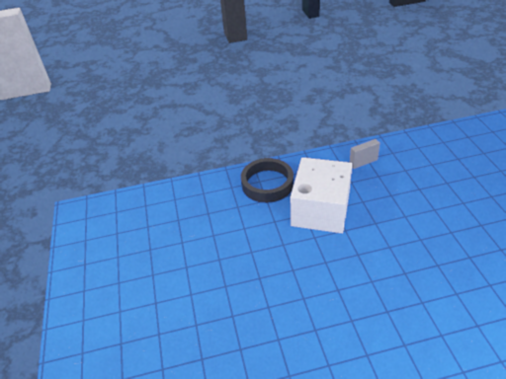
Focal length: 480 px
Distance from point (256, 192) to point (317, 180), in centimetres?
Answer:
11 centimeters
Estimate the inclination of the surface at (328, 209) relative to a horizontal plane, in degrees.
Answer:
90°
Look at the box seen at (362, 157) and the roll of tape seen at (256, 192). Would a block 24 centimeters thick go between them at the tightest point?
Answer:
no
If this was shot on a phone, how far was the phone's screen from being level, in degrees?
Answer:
47°
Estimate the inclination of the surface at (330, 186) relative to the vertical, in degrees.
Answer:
89°
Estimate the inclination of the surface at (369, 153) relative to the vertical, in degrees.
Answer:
0°
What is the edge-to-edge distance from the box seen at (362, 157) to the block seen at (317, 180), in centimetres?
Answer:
6 centimeters
